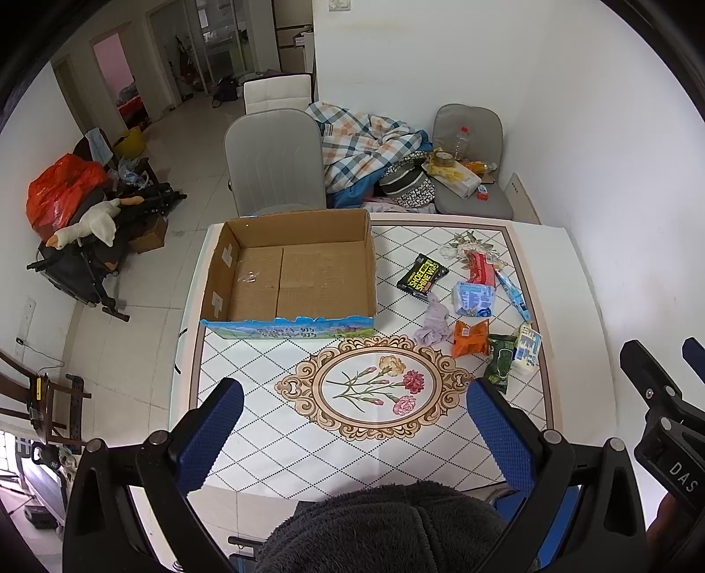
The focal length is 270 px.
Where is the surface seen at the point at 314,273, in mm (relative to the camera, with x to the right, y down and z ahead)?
(-91, -58, 605)

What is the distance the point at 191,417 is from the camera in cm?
7.9

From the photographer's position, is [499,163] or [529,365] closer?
[529,365]

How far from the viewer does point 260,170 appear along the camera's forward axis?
3.031ft

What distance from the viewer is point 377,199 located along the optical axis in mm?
1217

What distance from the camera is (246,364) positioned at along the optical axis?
522mm

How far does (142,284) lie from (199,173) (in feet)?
3.661

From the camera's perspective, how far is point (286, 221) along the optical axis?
1.881 ft

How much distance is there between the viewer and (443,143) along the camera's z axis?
3.705ft

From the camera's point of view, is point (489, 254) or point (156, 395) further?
point (156, 395)

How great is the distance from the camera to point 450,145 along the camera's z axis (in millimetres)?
1121

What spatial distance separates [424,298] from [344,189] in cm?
71.0

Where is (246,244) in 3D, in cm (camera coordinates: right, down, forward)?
(-27.1, -13.8, 62.7)

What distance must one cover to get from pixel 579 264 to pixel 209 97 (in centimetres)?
483.7

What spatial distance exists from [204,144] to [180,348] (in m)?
2.637

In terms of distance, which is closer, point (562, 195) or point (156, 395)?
point (562, 195)

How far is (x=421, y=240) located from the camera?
659 millimetres
